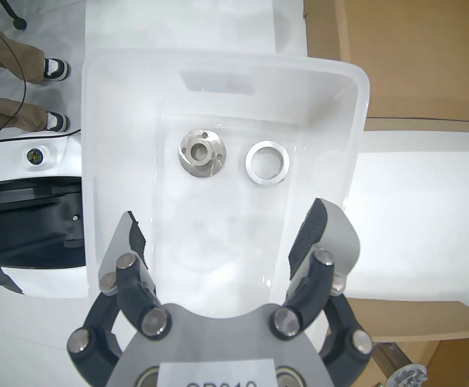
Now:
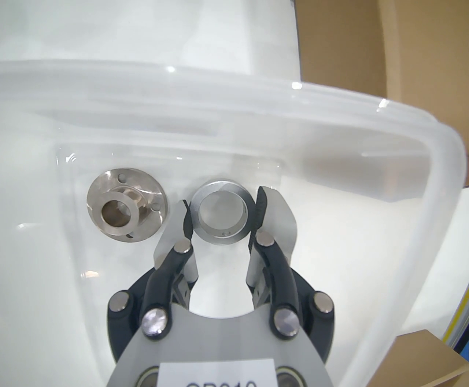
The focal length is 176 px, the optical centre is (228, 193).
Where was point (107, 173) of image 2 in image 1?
[193, 131]
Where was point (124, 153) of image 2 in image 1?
[205, 119]
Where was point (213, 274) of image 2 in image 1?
[257, 207]
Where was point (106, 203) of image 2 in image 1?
[195, 146]
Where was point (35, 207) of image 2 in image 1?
[148, 152]
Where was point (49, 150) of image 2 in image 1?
[161, 118]
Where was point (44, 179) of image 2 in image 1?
[156, 135]
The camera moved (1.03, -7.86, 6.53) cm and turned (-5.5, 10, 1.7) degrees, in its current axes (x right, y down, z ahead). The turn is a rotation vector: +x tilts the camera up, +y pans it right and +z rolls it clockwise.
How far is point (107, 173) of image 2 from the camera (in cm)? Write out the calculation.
Same point in image 1: (193, 131)
Lens distortion: small
Corrected for the turn = (193, 131) rotated by (5.5, -10, -1.7) degrees = (155, 109)
Shift in y = 109 − 173 = -64 px
Pixels from centre = 109 − 193 = -84 px
Depth = (focal length × move down − pixels from centre × move ahead) / shift = (176 × (-7.86) − (-84) × 6.53) / (-64) = (-1383.36 − (-548.52)) / (-64) = -834.84 / (-64) = 13.0 cm
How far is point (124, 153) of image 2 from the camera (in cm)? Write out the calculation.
Same point in image 1: (205, 119)
Lens distortion: small
Corrected for the turn = (205, 119) rotated by (5.5, -10, -1.7) degrees = (168, 96)
Shift in y = 96 − 153 = -57 px
Pixels from centre = 96 − 193 = -97 px
Depth = (focal length × move down − pixels from centre × move ahead) / shift = (176 × (-7.86) − (-97) × 6.53) / (-57) = (-1383.36 − (-633.41)) / (-57) = -749.95 / (-57) = 13.2 cm
